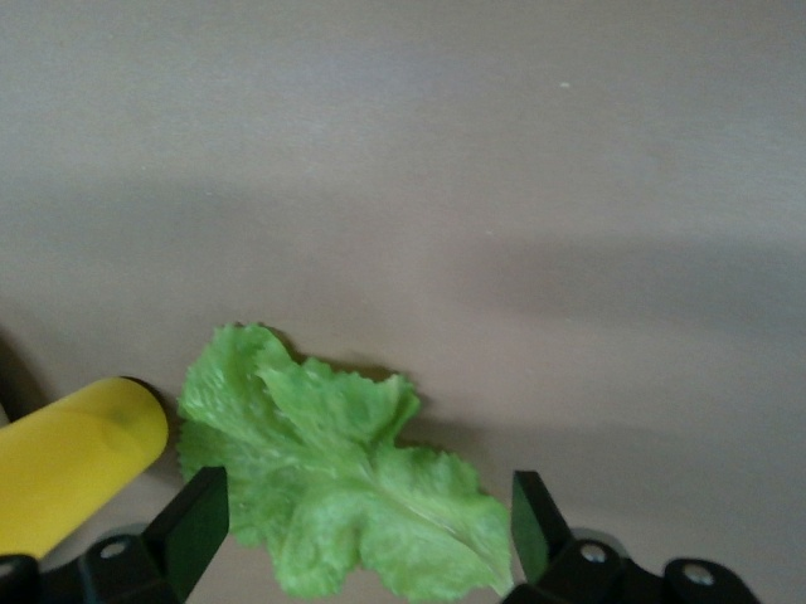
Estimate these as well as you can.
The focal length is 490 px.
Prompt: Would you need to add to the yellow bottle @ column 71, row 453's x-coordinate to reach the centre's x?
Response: yes

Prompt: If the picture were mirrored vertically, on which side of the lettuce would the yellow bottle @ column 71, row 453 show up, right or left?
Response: left

